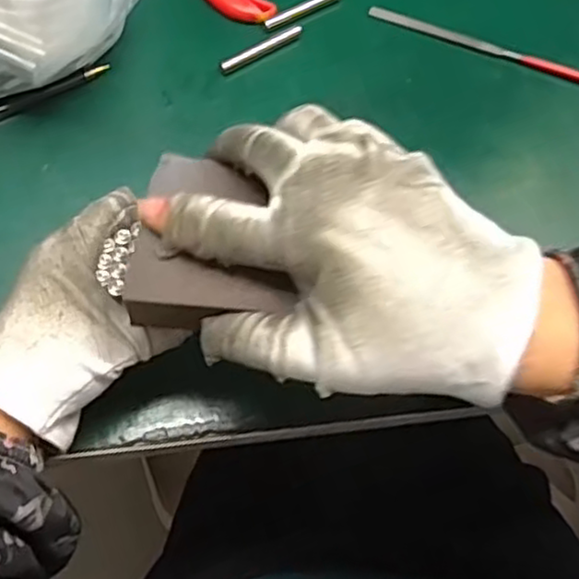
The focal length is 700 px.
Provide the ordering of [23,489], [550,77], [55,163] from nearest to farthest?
[23,489] < [55,163] < [550,77]

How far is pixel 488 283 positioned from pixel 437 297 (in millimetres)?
18

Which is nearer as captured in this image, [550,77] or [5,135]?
[5,135]

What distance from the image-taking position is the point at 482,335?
241mm

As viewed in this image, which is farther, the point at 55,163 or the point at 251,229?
the point at 55,163

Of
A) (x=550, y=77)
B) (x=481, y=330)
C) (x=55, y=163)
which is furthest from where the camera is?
(x=550, y=77)

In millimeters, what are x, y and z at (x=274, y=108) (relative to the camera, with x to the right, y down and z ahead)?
(-9, -108, 411)

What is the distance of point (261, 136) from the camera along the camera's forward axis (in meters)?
0.270

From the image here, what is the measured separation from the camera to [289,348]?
0.255 m

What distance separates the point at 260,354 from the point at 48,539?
0.416 feet

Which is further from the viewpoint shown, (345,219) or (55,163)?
(55,163)

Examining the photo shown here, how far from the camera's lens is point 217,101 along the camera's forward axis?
409mm

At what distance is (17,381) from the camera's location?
0.927ft

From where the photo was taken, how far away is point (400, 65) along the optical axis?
425 millimetres

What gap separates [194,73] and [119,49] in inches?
2.05

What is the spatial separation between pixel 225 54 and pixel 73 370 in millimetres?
226

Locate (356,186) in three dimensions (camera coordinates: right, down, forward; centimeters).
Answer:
(2.3, -3.7, 25.1)

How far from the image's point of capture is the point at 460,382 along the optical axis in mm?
250

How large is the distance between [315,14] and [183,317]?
255mm

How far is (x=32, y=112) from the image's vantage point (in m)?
0.398

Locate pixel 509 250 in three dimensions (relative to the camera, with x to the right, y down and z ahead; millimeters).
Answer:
(75, -15, 258)

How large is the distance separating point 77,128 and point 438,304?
0.826 ft

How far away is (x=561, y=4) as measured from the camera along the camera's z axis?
0.457 m
